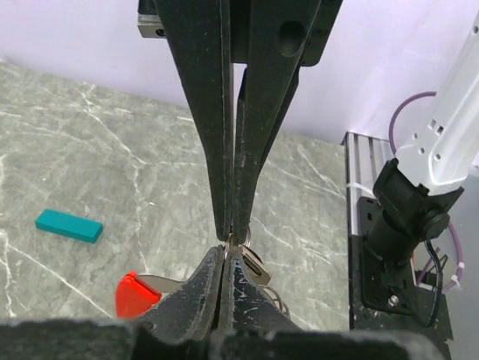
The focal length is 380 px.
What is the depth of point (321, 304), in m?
0.457
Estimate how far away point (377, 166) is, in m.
0.673
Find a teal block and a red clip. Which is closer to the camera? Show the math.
Teal block: at (79, 228), depth ≈ 46.1 cm
Red clip: at (135, 297), depth ≈ 17.6 cm
Comparison: 17.6 < 46.1
Closer: red clip
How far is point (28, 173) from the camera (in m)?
0.523
